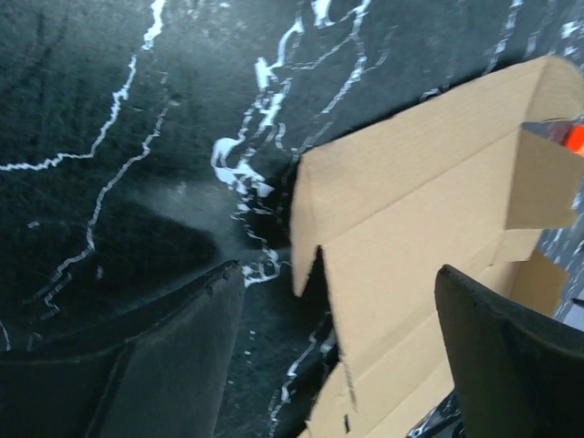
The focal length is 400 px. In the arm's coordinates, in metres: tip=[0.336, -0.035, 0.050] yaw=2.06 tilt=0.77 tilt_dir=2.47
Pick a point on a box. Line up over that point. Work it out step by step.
Box: pixel (438, 189)
Going straight down, the gripper lands at: (289, 232)
Offset right in the picture ≈ 0.105 m
Offset up in the picture ≈ -0.016 m (measured in the arm's xy plane; from this camera angle, the point appears above the landing spot)
Picture right, in the arm's axes = (cos(yaw), sin(yaw)) = (cos(2.06), sin(2.06)) = (-0.470, 0.883)
Picture up, in the arm's axes = (-sin(yaw), cos(yaw)) = (-0.883, -0.470)
Move = offset right · picture right + offset up · picture up = 0.105 · (-0.470, 0.883) + (-0.016) · (-0.883, -0.470) = (-0.035, 0.100) m
Goal = tip + move = (0.336, -0.035) + (-0.035, 0.100) = (0.301, 0.065) m
Length of the move = √((-0.035)² + 0.100²) = 0.106 m
Already lined up (within 0.02 m)? 0.106 ≥ 0.02, so no
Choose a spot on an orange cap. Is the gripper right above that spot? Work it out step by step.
Orange cap: pixel (580, 141)
Going straight down, the gripper lands at: (289, 232)
Offset right in the picture ≈ 0.289 m
Offset up in the picture ≈ -0.030 m (measured in the arm's xy plane; from this camera angle, the point appears above the landing spot)
Picture right, in the arm's axes = (cos(yaw), sin(yaw)) = (cos(2.06), sin(2.06)) = (-0.470, 0.883)
Picture up, in the arm's axes = (-sin(yaw), cos(yaw)) = (-0.883, -0.470)
Move = offset right · picture right + offset up · picture up = 0.289 · (-0.470, 0.883) + (-0.030) · (-0.883, -0.470) = (-0.109, 0.269) m
Goal = tip + move = (0.336, -0.035) + (-0.109, 0.269) = (0.227, 0.234) m
Length of the move = √((-0.109)² + 0.269²) = 0.290 m
Lined up (within 0.02 m)? 0.290 ≥ 0.02, so no
